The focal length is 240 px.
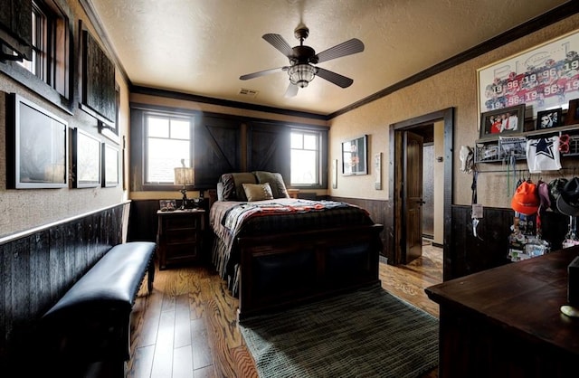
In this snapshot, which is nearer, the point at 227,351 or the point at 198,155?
the point at 227,351

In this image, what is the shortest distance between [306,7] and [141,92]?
3027mm

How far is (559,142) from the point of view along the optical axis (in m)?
2.00

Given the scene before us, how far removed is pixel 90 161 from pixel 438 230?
18.0ft

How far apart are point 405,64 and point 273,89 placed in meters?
1.90

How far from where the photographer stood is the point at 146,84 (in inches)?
146

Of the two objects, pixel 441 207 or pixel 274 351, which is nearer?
pixel 274 351

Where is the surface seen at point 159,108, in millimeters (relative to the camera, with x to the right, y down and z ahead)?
(-2100, -1310, 3896)

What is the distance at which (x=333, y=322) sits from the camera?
2076 mm

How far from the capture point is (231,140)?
442 centimetres

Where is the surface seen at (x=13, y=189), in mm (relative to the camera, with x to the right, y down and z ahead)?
(-1282, 2, 1117)

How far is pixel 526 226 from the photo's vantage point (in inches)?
87.7

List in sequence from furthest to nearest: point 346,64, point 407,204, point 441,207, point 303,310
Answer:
point 441,207 > point 407,204 > point 346,64 > point 303,310

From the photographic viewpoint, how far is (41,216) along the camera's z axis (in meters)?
1.33

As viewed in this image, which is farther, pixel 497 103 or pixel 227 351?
pixel 497 103

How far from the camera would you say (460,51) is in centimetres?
270

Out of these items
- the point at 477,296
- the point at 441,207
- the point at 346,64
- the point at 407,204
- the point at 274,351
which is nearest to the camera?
the point at 477,296

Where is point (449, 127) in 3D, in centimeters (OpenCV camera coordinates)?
(193, -74, 291)

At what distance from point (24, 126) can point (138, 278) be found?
1.11 metres

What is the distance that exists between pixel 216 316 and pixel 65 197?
150cm

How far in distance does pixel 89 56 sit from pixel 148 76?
64.7 inches

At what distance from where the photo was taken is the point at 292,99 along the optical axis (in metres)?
4.30

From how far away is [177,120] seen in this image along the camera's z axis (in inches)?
161
